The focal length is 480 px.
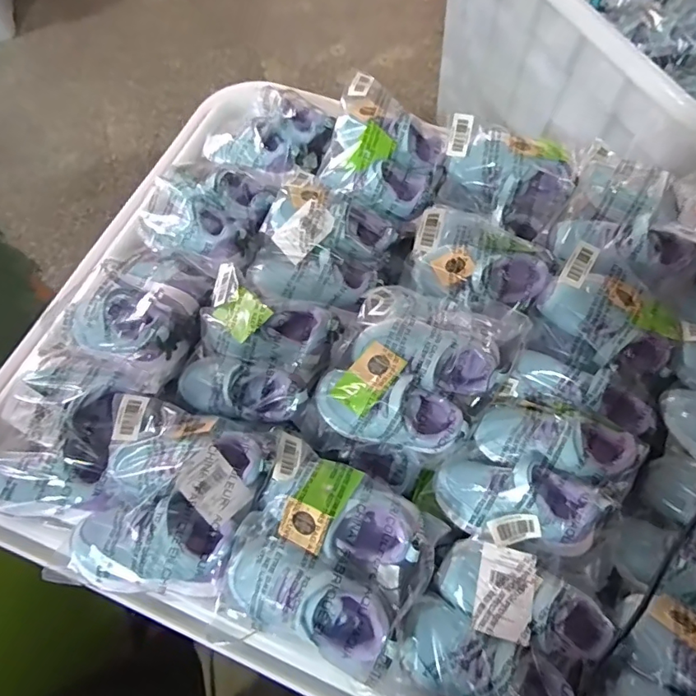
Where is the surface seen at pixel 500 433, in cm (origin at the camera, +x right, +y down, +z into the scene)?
(16.4, 9.1, 51.3)

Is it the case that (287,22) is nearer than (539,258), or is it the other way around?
(539,258)

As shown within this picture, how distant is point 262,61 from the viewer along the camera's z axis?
1.887 m

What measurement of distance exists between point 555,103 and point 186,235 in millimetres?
951

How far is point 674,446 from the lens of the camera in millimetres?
527

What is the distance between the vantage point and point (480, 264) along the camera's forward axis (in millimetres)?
555

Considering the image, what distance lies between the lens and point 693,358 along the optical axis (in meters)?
0.549

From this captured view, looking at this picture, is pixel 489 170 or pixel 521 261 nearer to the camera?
pixel 521 261

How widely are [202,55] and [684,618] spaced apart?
219.8 centimetres

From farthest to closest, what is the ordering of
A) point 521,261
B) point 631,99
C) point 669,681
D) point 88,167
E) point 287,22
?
point 287,22, point 88,167, point 631,99, point 521,261, point 669,681

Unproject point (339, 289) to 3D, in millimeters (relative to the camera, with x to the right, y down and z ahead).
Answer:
(-11, -74, 597)

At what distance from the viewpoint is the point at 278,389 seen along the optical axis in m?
0.524

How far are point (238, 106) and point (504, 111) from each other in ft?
2.763

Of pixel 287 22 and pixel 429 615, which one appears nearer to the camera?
pixel 429 615

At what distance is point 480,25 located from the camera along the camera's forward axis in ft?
4.112

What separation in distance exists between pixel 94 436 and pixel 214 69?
71.64 inches

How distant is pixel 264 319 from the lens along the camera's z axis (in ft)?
1.736

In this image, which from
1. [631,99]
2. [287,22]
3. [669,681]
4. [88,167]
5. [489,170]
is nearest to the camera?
[669,681]

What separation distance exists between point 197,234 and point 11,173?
1.409 m

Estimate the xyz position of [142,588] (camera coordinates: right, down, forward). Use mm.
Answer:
(-196, 229, 455)

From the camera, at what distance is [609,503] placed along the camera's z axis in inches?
18.39

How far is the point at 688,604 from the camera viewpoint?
1.541ft

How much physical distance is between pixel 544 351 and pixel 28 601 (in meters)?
0.774
